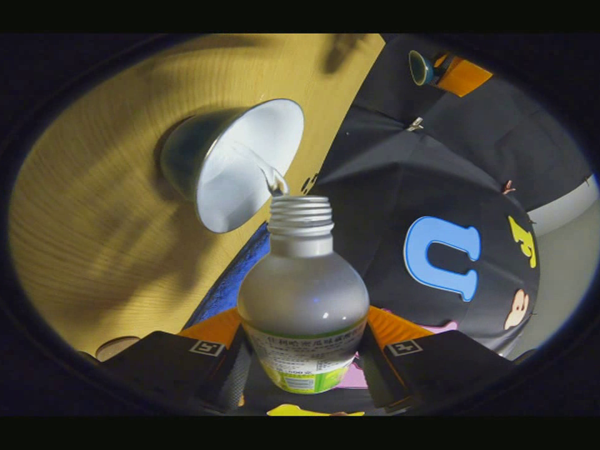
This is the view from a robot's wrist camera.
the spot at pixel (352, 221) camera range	48.6 centimeters.
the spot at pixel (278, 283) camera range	7.7 centimeters.
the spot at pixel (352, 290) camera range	7.9 centimeters.
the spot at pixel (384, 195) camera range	47.5 centimeters.
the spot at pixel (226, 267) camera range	31.7 centimeters.
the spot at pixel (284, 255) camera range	8.5 centimeters.
